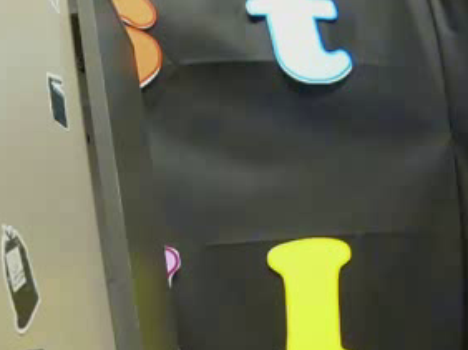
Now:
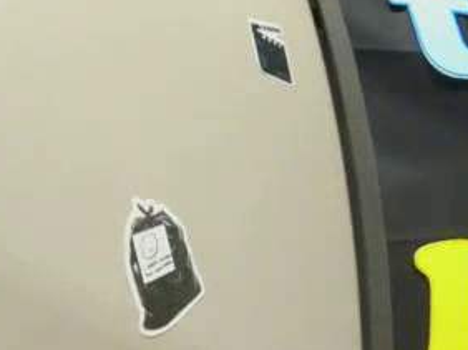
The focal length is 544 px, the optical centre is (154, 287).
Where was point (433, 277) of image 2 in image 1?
[288, 275]
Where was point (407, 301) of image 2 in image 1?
[261, 299]
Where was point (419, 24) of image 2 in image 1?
[275, 33]
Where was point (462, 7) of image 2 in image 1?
[325, 12]
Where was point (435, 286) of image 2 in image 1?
[290, 283]
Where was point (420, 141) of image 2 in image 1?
[278, 147]
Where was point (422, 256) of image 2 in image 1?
[275, 255]
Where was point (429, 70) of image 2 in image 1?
[283, 78]
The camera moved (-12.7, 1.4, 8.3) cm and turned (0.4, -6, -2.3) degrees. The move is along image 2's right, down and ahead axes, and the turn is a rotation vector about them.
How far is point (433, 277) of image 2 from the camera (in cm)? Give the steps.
In image 1: (288, 275)
Lens distortion: too large to triangulate
Estimated depth: about 80.4 cm
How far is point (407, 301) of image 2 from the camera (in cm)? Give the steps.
In image 1: (261, 299)
Lens distortion: too large to triangulate
Estimated depth: about 81.4 cm
